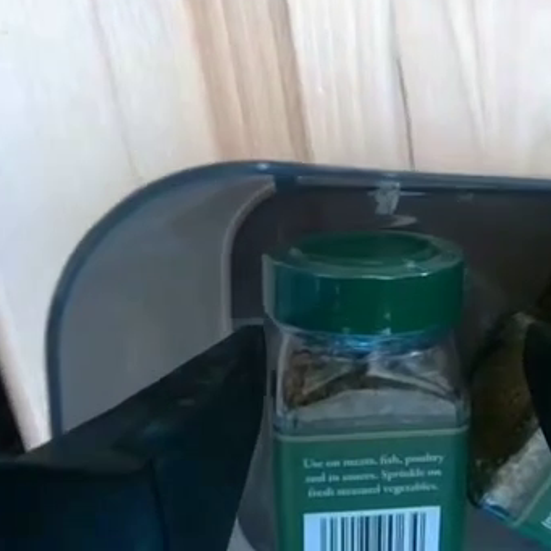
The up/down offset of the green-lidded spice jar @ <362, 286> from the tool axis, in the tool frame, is 1.8 cm up.
